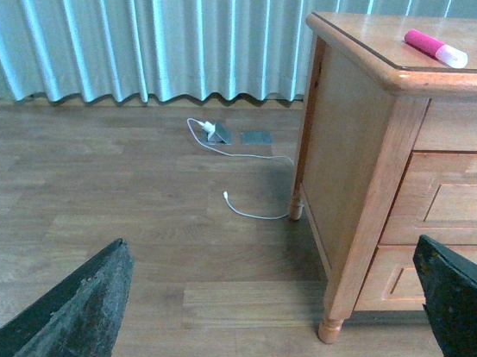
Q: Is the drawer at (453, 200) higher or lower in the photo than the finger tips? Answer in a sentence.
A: The drawer at (453, 200) is higher in the photo.
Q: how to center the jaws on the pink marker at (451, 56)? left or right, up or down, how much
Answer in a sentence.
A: Move 0.214 meters to the right and 0.008 meters up to align with the pink marker at (451, 56).
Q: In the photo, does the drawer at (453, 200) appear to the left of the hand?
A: No.
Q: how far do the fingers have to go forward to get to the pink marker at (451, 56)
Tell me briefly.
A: 0.292 meters more.
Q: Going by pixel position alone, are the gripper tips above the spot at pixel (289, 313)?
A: Yes.
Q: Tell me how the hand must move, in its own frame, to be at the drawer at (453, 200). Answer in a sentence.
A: Go 0.279 meters to the right, 0.174 meters down and 0.301 meters forward.
